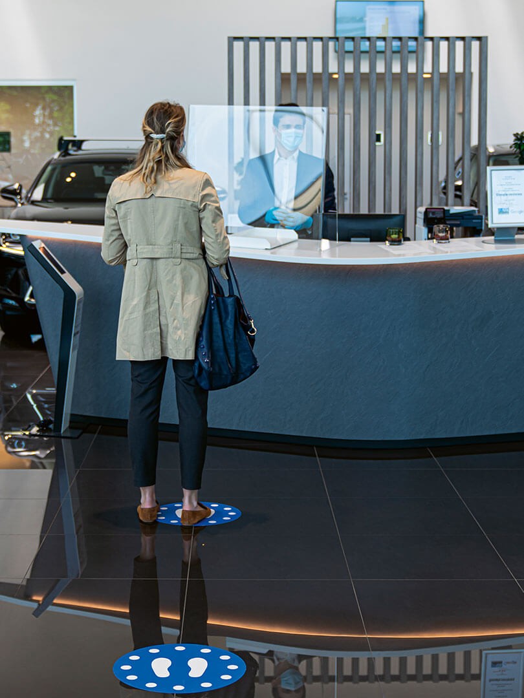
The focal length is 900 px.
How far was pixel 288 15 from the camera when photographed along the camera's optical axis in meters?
9.91

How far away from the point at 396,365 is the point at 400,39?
13.2 feet

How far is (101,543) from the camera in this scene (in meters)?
3.20

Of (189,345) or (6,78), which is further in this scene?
(6,78)

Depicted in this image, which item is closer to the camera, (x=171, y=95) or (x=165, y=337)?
(x=165, y=337)

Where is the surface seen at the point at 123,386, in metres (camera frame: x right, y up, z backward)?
(-0.71, -0.19, -4.64)

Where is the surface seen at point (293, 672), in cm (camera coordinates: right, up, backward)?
(8, -85, -238)

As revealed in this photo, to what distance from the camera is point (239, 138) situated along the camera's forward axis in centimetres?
429

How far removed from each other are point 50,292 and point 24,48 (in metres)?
6.38

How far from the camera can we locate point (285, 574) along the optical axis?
9.74ft

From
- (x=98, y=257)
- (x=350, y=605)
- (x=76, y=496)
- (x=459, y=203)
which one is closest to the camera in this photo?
(x=350, y=605)

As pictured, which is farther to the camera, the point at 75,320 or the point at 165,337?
the point at 75,320

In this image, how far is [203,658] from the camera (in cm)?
242

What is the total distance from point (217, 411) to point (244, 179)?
114cm

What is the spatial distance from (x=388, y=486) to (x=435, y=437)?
62 cm

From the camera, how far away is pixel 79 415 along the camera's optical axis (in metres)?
4.81

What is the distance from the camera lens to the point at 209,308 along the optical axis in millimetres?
3186

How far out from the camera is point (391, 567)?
9.91ft

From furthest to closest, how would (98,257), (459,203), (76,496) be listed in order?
(459,203) → (98,257) → (76,496)

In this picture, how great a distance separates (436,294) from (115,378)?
1.68m

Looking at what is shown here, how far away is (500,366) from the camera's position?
169 inches

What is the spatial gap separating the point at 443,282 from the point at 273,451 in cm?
112

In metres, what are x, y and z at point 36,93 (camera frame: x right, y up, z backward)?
(-2.58, 2.93, -10.34)
